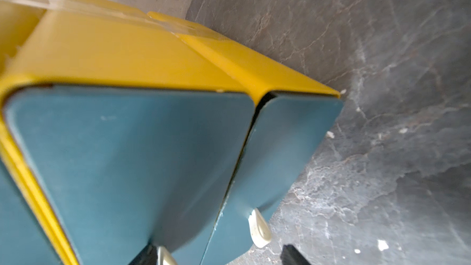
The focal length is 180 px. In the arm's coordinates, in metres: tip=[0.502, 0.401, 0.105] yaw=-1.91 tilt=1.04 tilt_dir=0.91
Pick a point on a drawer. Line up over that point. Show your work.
Drawer: pixel (295, 119)
Going straight down, the gripper lands at: (316, 208)
Gap right in the picture ≈ 0.010 m (measured in the arm's xy plane; from this camera angle, the point appears left of the landing spot)
Gap up in the picture ≈ 0.065 m
Picture right, in the arm's axes = (cos(yaw), sin(yaw)) = (cos(-1.91), sin(-1.91)) = (-0.333, -0.943)
Picture up, in the arm's axes = (-sin(yaw), cos(yaw)) = (0.943, -0.333)
Move = gap right × picture right + gap up × picture up = 0.010 × (-0.333, -0.943) + 0.065 × (0.943, -0.333) = (0.058, -0.031) m
Target = tip + move = (0.502, 0.401) + (0.058, -0.031) = (0.560, 0.370) m
Length of the move = √(0.058² + (-0.031)²) = 0.066 m
Lined up before the move (within 0.02 m)? 0.066 ≥ 0.02, so no
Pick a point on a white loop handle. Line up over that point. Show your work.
White loop handle: pixel (260, 230)
Going straight down, the gripper lands at: (316, 208)
Gap right in the picture ≈ -0.014 m
Gap up in the picture ≈ -0.010 m
Picture right, in the arm's axes = (cos(yaw), sin(yaw)) = (cos(-1.91), sin(-1.91)) = (-0.333, -0.943)
Picture up, in the arm's axes = (-sin(yaw), cos(yaw)) = (0.943, -0.333)
Move = gap right × picture right + gap up × picture up = -0.014 × (-0.333, -0.943) + (-0.010) × (0.943, -0.333) = (-0.005, 0.017) m
Target = tip + move = (0.502, 0.401) + (-0.005, 0.017) = (0.497, 0.418) m
Length of the move = √((-0.005)² + 0.017²) = 0.018 m
Lined up before the move (within 0.02 m)? 0.018 < 0.02, so yes
